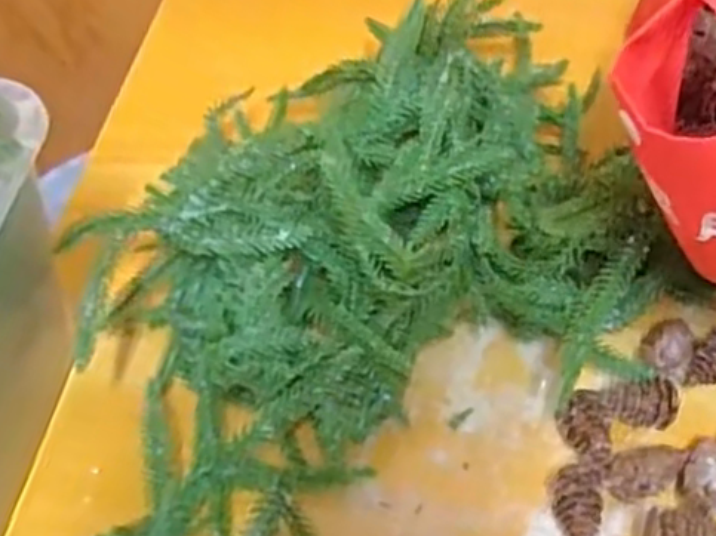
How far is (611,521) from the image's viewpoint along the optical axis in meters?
0.375

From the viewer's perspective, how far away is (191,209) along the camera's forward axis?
427 mm

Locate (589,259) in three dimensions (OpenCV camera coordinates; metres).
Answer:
(0.100, -0.004, 0.386)

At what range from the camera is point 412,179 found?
43.7cm

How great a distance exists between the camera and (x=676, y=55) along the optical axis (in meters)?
0.258

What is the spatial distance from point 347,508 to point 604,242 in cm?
16.3

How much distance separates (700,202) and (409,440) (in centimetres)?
19.8

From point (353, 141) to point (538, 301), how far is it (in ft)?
0.460

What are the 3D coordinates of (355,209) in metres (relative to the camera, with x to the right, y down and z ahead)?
(0.002, -0.024, 0.404)

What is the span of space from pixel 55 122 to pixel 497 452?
1.910 feet

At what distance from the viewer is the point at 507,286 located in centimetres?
40.3

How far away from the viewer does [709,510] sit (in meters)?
0.354

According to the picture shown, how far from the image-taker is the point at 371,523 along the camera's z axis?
40.7cm

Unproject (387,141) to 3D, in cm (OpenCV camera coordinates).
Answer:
(1.8, -6.3, 47.4)

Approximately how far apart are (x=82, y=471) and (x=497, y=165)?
0.236 m

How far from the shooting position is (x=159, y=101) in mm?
619

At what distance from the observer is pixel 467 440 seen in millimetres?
419
